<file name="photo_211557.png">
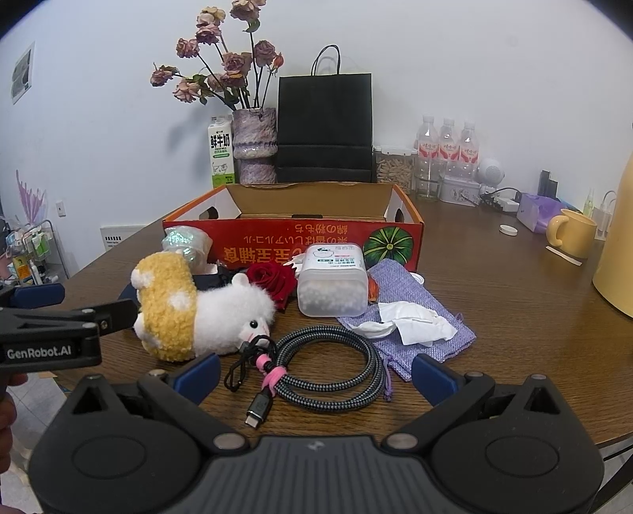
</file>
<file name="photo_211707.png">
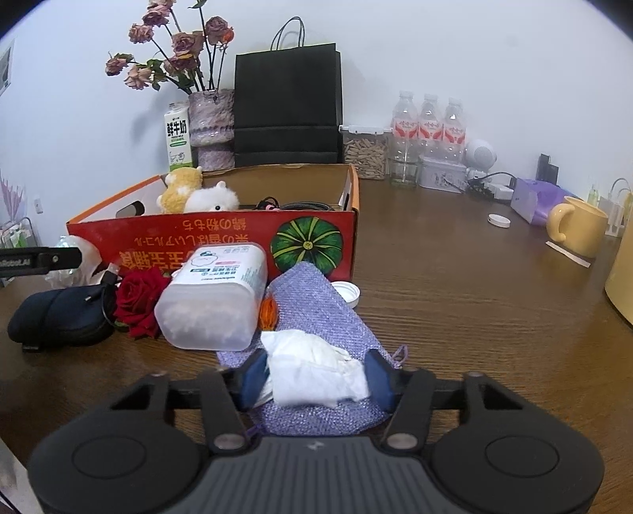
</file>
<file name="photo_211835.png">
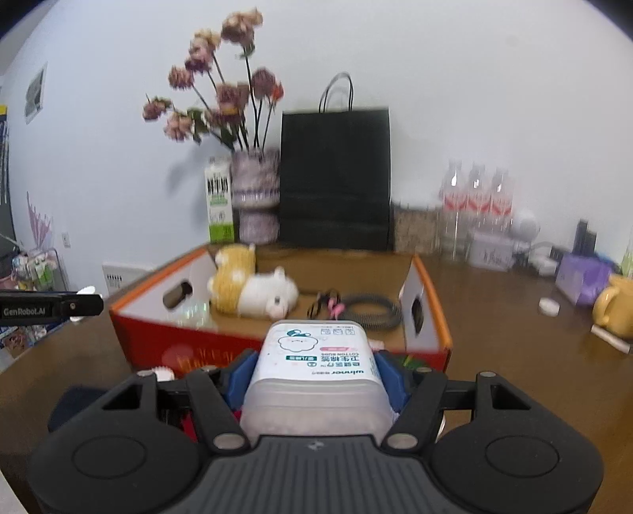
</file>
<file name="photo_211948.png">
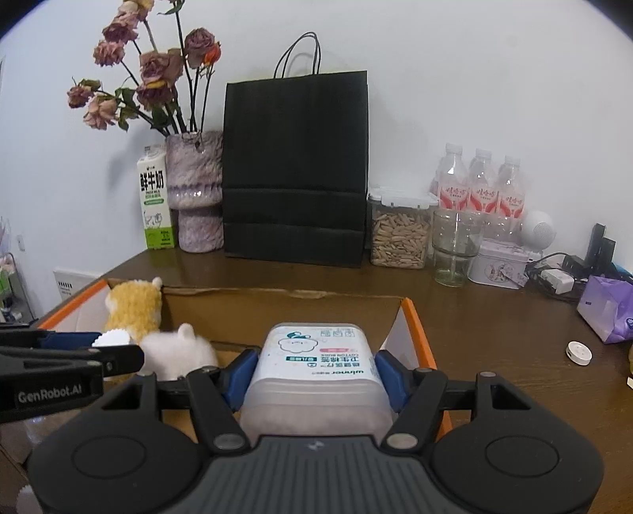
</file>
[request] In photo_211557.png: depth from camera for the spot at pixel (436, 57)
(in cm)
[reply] 60.2
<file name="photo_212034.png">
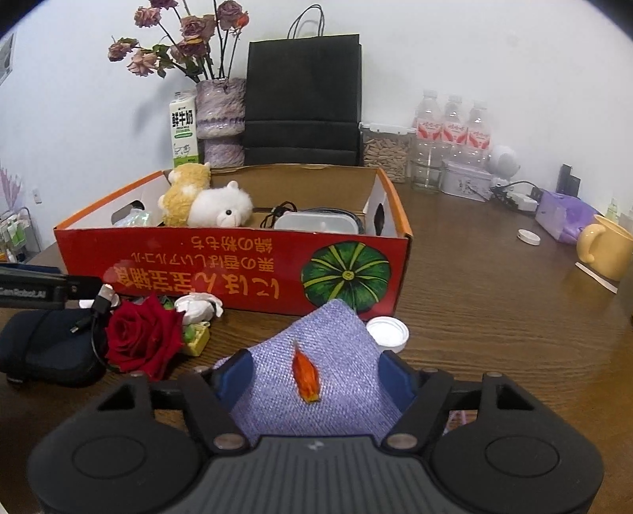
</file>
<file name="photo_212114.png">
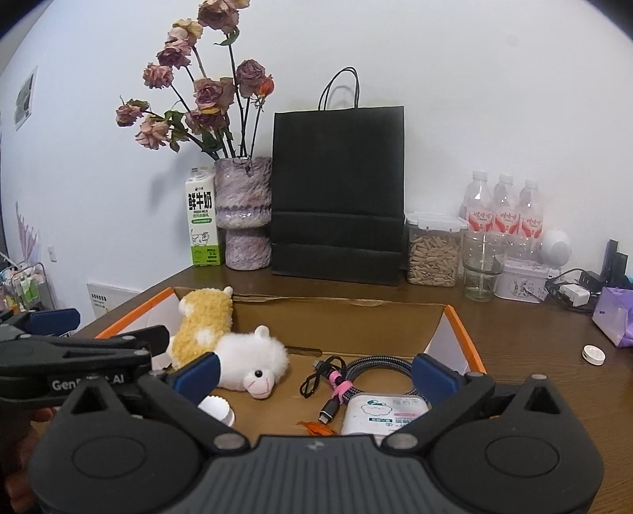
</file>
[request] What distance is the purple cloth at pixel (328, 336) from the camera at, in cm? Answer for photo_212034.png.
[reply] 17.6
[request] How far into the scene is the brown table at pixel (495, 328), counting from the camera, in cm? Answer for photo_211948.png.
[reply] 32.8
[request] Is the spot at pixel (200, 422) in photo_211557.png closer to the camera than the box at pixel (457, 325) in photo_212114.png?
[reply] yes
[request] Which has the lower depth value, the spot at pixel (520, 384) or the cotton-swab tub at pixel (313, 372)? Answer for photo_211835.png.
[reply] cotton-swab tub at pixel (313, 372)
